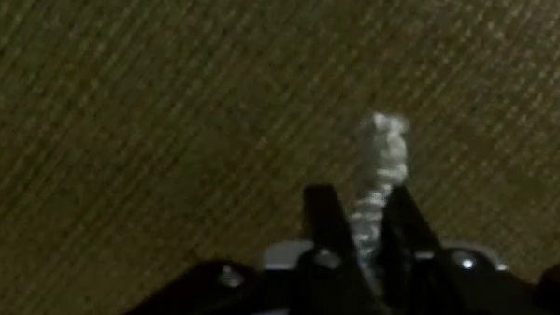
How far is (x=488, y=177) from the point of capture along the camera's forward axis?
0.667 ft

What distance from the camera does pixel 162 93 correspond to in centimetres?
18.2

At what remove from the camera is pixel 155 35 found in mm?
176

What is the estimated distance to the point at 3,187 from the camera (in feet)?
0.626

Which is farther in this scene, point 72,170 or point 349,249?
point 72,170

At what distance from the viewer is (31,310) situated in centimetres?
21.0

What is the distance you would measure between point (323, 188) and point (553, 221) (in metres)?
0.087

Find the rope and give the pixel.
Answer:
(389,150)

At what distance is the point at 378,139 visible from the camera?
0.163 m

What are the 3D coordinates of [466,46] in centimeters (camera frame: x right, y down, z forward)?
(5.0, -3.0, 18.9)

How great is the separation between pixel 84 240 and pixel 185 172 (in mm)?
38

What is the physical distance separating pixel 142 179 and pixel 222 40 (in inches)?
1.80

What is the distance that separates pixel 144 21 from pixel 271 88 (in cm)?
3.8

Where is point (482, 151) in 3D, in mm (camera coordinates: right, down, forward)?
(57, -2, 200)

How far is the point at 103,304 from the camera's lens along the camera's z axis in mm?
209

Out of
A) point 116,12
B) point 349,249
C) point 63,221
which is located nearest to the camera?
point 349,249

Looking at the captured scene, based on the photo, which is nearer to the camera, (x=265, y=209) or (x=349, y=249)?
(x=349, y=249)

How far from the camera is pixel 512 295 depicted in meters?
0.120
